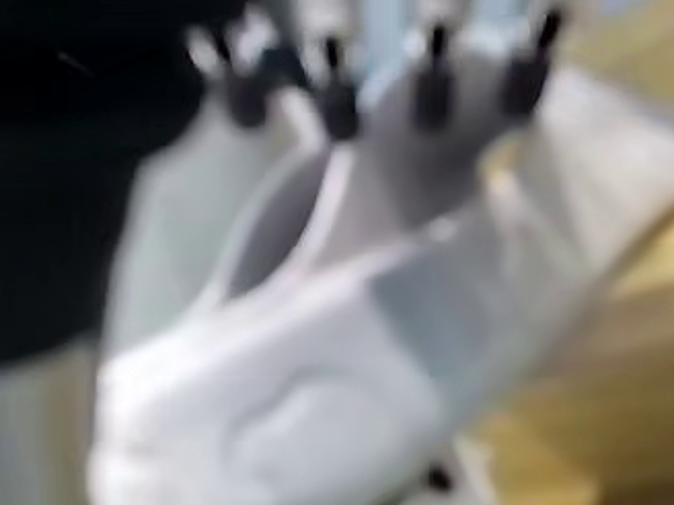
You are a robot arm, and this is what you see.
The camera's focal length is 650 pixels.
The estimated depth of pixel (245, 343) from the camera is 17.7 cm.
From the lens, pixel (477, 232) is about 16.9 cm away.
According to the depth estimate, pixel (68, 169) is 7.2 cm from the camera.
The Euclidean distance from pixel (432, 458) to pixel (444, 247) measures 5.9 cm.
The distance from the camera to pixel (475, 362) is 16.9 cm.
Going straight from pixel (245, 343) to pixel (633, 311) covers 10.3 cm.
